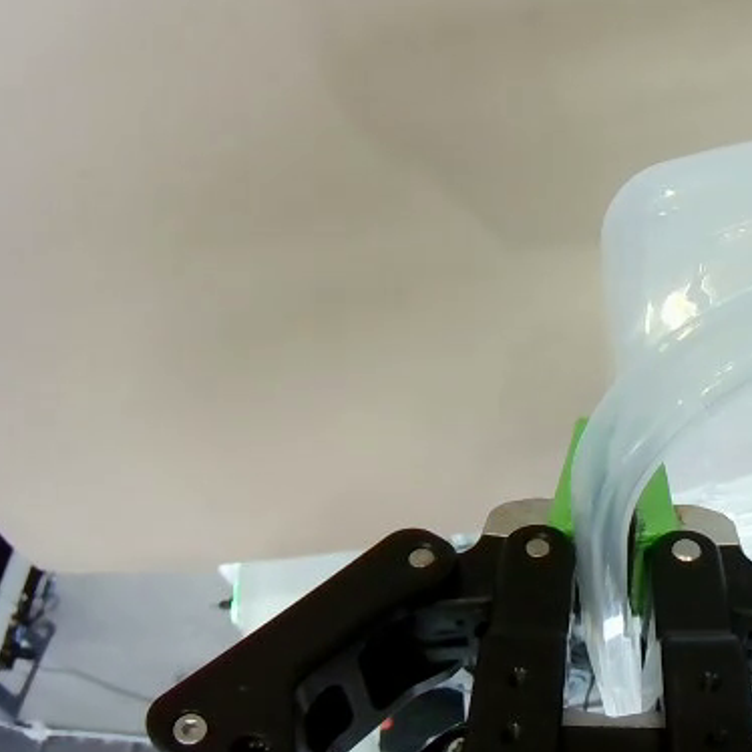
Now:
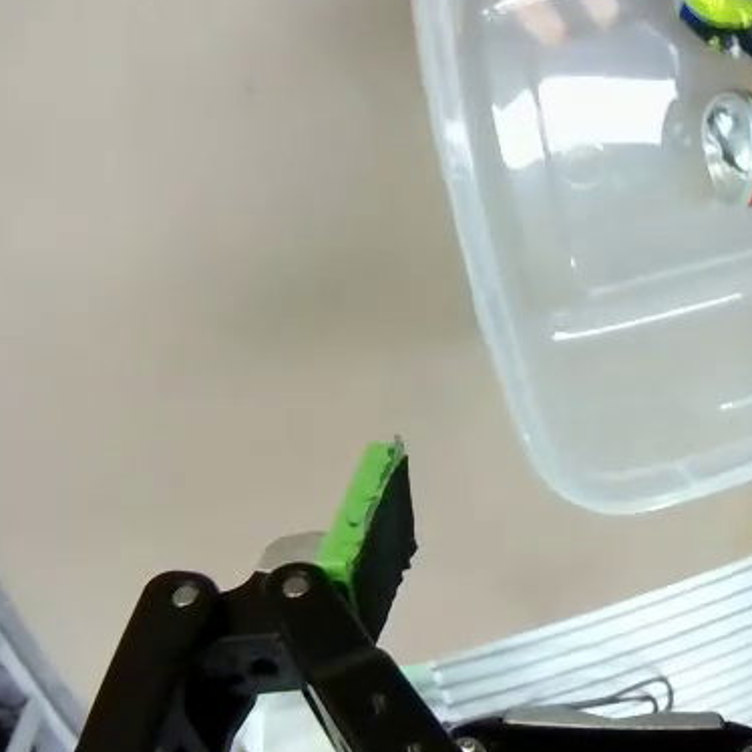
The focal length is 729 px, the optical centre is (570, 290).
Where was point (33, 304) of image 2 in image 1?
out of view
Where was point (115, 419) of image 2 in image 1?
[0, 236]
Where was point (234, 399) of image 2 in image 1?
[145, 205]
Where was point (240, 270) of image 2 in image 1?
[143, 14]
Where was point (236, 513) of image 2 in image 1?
[162, 359]
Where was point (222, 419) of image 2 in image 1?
[131, 233]
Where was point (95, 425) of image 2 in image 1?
out of view
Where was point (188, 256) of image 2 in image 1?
out of view
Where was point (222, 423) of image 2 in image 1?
[132, 239]
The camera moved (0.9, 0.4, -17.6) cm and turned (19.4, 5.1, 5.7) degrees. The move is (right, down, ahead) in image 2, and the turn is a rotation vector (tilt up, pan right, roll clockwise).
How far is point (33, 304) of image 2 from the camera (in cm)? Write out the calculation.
In image 1: out of view, so can't triangulate
Estimated depth ≈ 37.8 cm
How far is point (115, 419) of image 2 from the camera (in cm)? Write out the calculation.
In image 1: (0, 236)
Lens distortion: too large to triangulate
Estimated depth ≈ 40.9 cm
